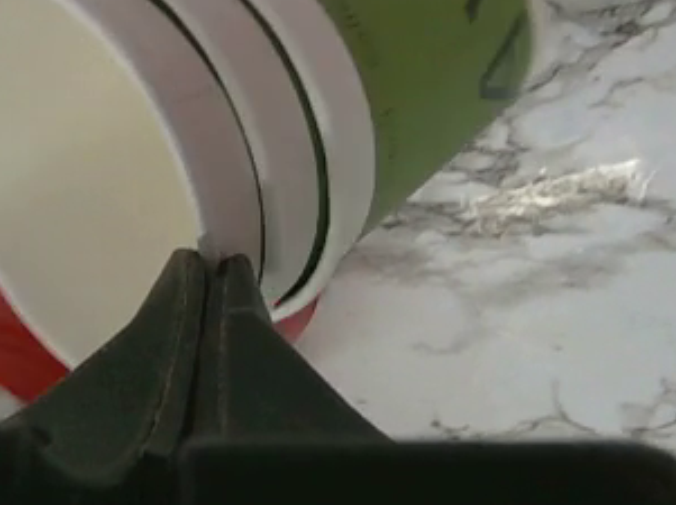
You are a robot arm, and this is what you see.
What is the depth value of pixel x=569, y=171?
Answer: Somewhere near 317 mm.
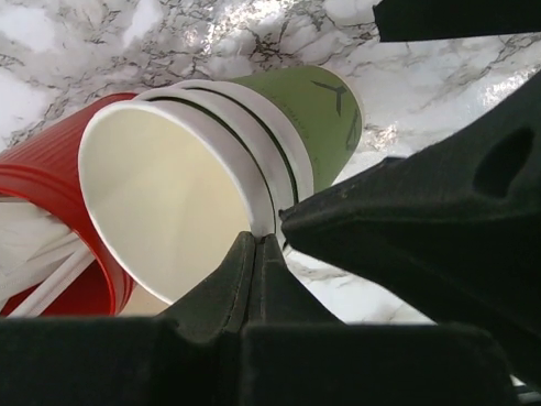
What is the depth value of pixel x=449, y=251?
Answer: Somewhere near 77 mm.
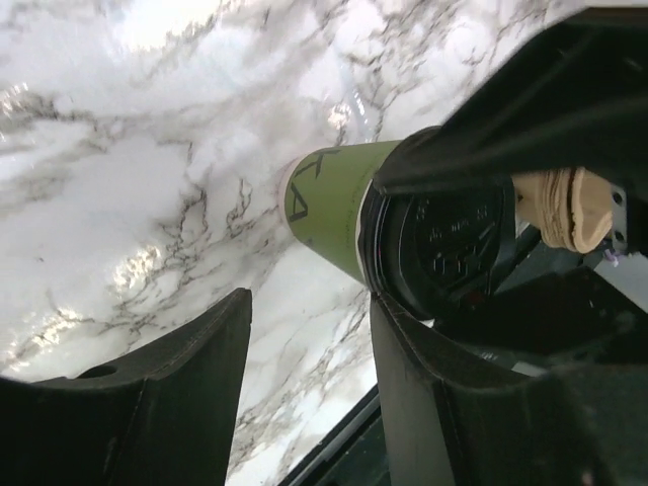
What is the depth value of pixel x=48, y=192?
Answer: Somewhere near 184 mm.
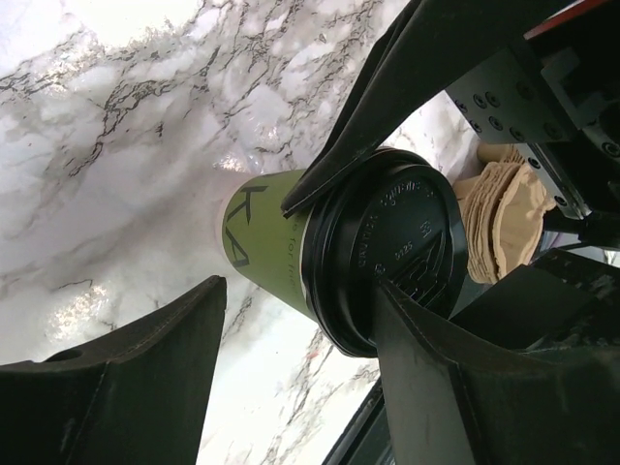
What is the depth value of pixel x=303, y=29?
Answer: Somewhere near 248 mm.
